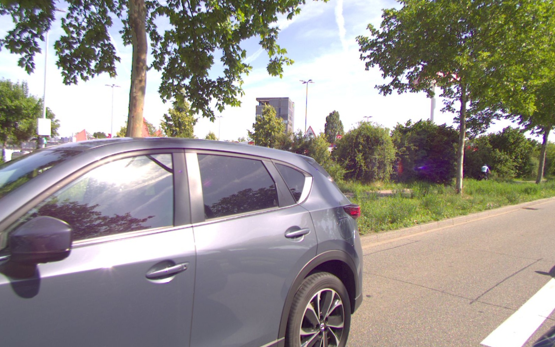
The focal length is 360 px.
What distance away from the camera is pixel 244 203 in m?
3.31

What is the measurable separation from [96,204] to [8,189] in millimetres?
677

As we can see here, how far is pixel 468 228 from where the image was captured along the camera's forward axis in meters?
9.57

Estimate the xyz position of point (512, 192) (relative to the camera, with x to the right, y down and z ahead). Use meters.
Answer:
(9.46, 0.74, 15.60)

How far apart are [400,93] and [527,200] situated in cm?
686

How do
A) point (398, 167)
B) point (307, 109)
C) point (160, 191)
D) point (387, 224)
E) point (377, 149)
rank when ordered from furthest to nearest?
point (307, 109), point (398, 167), point (377, 149), point (387, 224), point (160, 191)

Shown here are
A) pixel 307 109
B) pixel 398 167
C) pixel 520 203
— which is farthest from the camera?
pixel 307 109

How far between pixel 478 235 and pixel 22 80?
106 ft

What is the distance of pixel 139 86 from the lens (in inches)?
225

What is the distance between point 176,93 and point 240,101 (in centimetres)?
174

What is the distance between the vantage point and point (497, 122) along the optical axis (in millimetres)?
28479

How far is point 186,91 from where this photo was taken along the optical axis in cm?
835

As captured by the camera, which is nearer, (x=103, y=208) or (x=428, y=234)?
(x=103, y=208)

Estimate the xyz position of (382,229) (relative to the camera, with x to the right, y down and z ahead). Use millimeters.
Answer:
(2241, 1161, 8122)

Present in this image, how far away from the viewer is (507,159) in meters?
46.2

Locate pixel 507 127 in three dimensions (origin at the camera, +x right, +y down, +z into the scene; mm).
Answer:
(28491, -5536, 47809)

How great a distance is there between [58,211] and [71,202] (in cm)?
13

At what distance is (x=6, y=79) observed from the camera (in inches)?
1057

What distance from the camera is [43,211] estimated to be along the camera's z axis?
2739 mm

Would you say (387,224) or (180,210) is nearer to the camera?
(180,210)

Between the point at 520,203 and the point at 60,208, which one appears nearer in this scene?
the point at 60,208

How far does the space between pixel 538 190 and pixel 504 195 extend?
411 cm

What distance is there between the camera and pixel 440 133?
29161 mm
